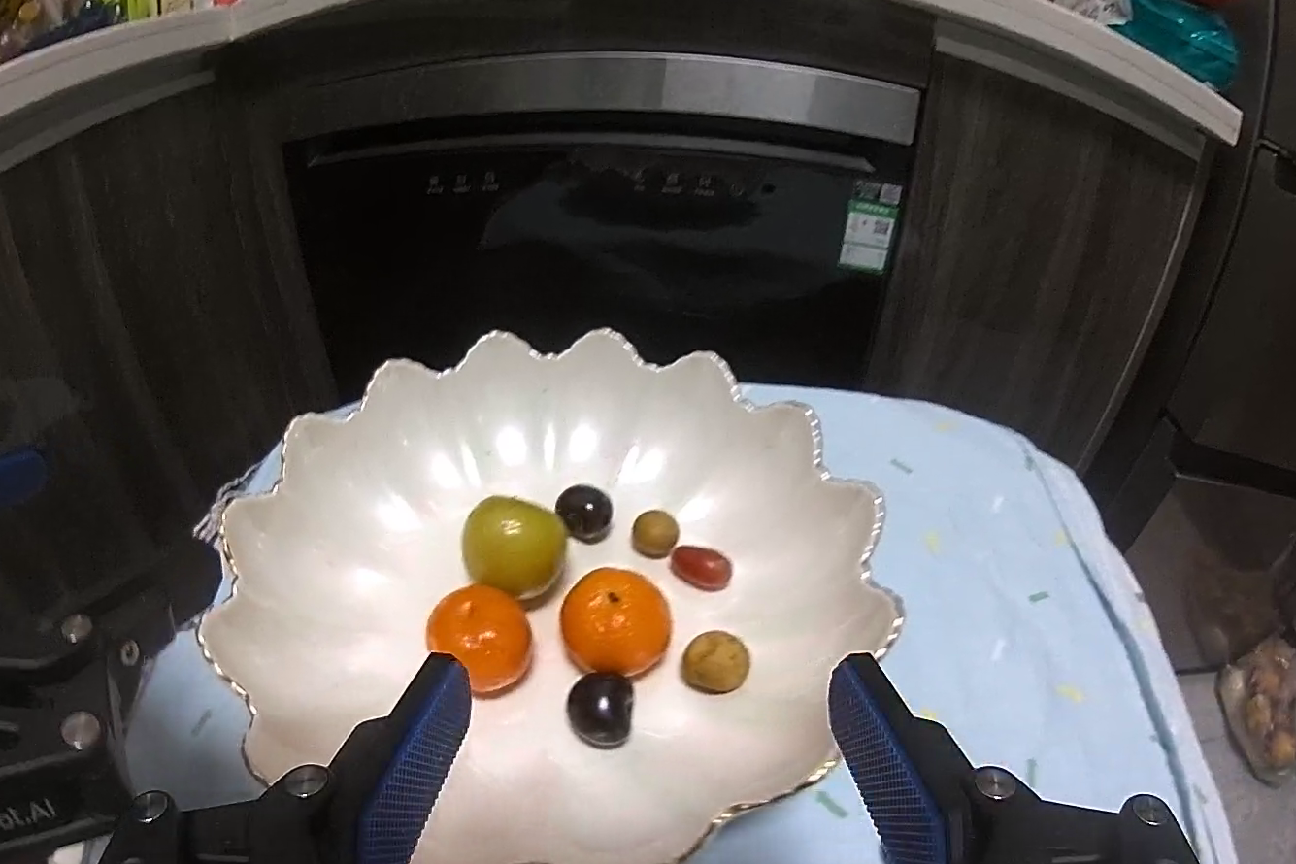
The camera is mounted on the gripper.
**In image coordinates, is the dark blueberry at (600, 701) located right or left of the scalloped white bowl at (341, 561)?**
Right

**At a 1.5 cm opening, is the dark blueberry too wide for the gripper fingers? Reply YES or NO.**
YES

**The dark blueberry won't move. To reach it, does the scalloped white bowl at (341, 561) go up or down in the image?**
Down

